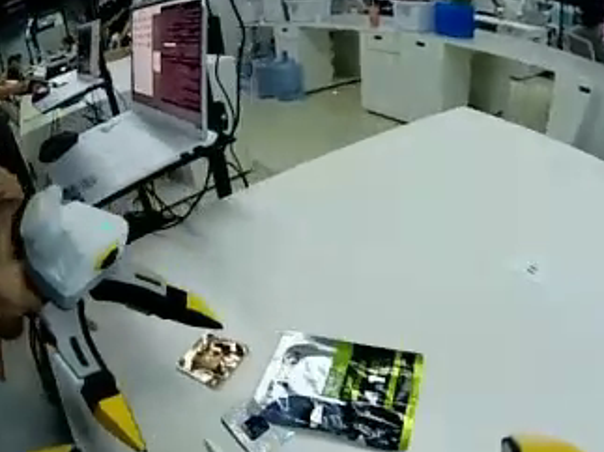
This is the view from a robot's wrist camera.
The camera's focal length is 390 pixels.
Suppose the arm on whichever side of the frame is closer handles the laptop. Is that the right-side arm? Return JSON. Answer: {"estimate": "no"}
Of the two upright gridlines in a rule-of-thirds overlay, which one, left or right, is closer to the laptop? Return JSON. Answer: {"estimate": "left"}
